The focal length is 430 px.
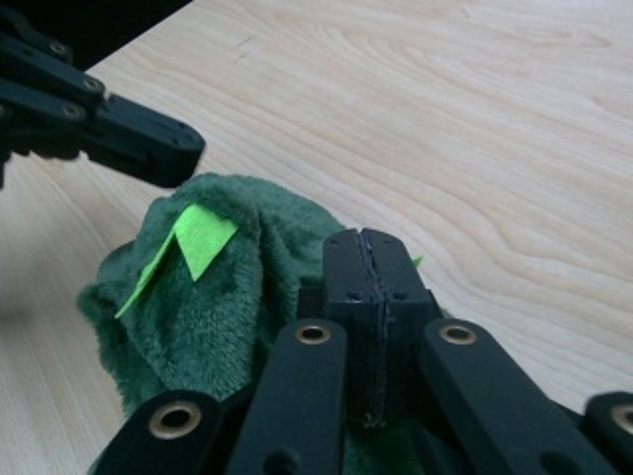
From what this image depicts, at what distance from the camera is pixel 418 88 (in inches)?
11.00

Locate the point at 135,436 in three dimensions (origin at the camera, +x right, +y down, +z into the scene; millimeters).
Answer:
(-22, 24, 53)

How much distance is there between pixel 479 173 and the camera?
223 mm

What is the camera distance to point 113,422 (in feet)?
0.644

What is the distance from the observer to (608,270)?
173 millimetres

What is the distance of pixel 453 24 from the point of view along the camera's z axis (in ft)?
1.022

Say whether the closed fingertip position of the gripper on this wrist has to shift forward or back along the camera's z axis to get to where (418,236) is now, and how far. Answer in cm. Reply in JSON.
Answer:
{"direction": "forward", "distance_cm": 9.8}

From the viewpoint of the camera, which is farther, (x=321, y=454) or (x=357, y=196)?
(x=357, y=196)

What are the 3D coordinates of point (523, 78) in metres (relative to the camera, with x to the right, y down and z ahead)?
(0.126, -0.097, 0.257)

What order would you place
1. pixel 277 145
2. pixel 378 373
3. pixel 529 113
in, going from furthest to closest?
pixel 277 145
pixel 529 113
pixel 378 373

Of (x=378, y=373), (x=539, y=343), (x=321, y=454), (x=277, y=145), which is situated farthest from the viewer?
(x=277, y=145)

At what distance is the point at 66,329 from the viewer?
240mm

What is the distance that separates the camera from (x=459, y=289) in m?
0.187

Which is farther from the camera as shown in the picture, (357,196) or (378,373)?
(357,196)

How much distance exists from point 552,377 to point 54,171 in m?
0.368

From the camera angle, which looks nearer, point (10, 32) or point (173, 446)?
point (173, 446)

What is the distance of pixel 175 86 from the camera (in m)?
0.376

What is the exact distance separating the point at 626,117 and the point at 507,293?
123 millimetres

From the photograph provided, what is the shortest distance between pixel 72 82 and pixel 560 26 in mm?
288

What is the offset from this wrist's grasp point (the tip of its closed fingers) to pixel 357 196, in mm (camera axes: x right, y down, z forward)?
(12, -29, 124)

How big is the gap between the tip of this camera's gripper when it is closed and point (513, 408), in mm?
62

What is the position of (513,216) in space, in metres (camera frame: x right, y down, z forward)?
(0.093, -0.010, 0.201)

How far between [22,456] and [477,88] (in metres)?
0.312

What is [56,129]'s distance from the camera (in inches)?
5.90

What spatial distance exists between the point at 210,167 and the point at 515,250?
19.6cm

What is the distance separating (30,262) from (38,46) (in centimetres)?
16.9

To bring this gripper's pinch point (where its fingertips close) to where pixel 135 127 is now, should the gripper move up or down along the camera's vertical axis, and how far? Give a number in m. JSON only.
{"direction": "up", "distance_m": 0.047}
